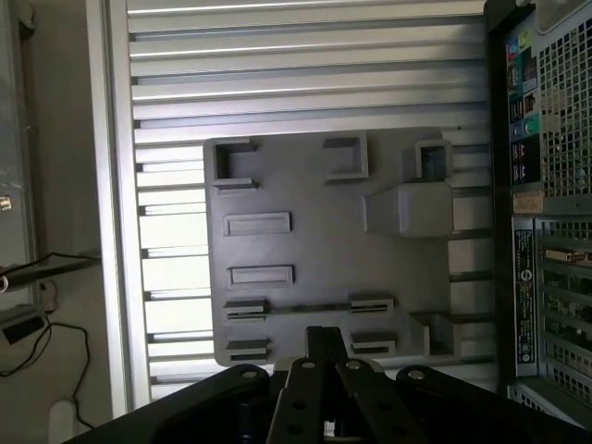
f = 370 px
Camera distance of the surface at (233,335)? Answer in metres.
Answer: Approximately 0.329 m.
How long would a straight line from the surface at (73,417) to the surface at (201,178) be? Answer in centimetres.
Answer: 129.5 cm
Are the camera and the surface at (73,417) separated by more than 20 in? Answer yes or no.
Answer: yes
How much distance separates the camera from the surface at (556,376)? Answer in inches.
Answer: Estimated at 11.9 in.
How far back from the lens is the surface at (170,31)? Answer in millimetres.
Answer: I'd say 337 mm.
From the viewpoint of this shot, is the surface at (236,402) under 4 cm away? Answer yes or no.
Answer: no
